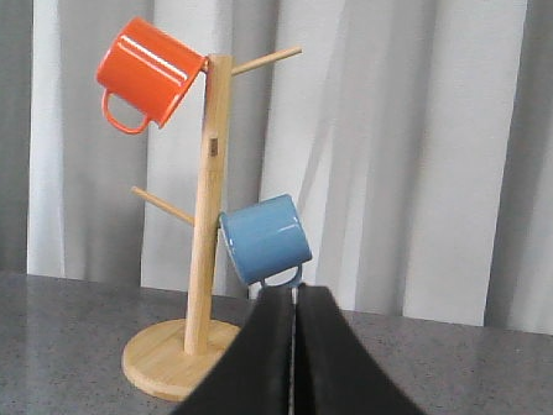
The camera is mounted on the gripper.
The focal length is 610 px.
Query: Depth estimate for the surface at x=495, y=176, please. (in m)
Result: Approximately 0.660 m
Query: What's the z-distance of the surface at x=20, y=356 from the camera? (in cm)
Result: Approximately 57.6 cm
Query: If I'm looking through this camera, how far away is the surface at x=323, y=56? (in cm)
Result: Approximately 63.2 cm
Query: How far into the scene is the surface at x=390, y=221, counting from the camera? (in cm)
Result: Approximately 71.3 cm
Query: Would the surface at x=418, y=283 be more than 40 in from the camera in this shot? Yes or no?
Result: No
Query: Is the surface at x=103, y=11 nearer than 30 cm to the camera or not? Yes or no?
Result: No
